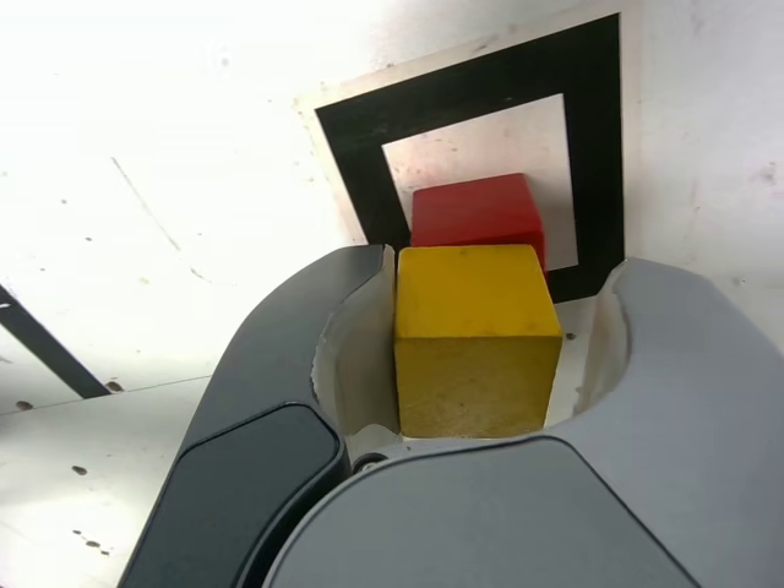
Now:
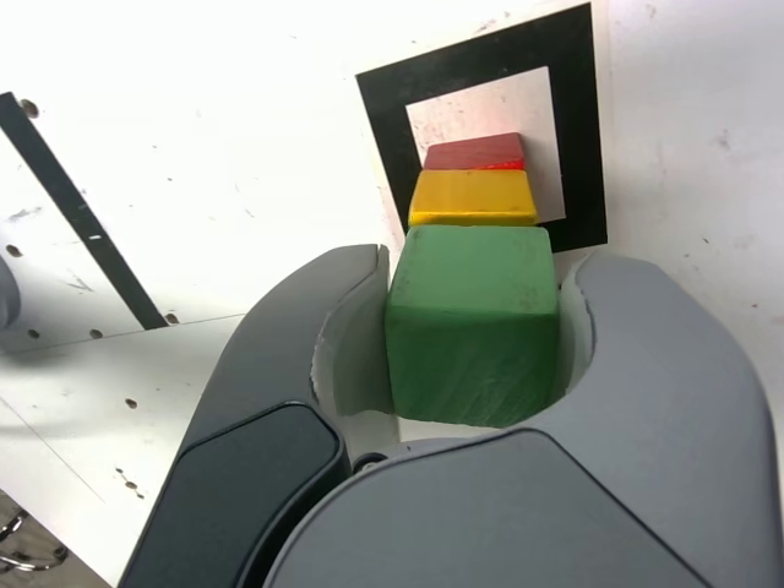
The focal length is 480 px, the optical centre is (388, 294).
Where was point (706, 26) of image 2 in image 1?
[764, 40]
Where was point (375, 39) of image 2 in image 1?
[339, 64]
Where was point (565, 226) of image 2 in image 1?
[575, 272]
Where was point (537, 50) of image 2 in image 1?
[549, 74]
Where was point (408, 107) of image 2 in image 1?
[386, 146]
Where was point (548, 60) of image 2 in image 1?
[563, 86]
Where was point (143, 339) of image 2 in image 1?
[83, 408]
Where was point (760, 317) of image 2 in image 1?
out of view
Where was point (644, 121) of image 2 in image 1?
[678, 156]
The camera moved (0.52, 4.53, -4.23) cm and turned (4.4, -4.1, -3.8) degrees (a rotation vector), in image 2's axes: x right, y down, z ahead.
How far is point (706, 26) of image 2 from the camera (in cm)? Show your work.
Same point in image 1: (764, 40)
Lens distortion: small
Corrected for the turn = (764, 40) rotated by (-4.4, 4.1, 3.8) degrees = (823, 98)
Disparity in x = 823 - 706 = 117 px
Pixels from centre = 823 - 388 = 435 px
Depth = (focal length · move right - pixels from centre · move ahead) / disparity = (480 · 0.52 - 435 · (-4.23)) / 117 = (249.6 - (-1840.05)) / 117 = 2089.65 / 117 = 17.9 cm
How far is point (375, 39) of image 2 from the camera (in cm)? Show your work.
Same point in image 1: (339, 64)
Lens distortion: small
Corrected for the turn = (339, 64) rotated by (-4.4, 4.1, 3.8) degrees = (388, 107)
Disparity in y = 107 - 39 = 68 px
Pixels from centre = 107 - 294 = -187 px
Depth = (focal length · move down - pixels from centre · move ahead) / disparity = (480 · 4.53 - (-187) · (-4.23)) / 68 = (2174.4 - 791.01) / 68 = 1383.39 / 68 = 20.3 cm
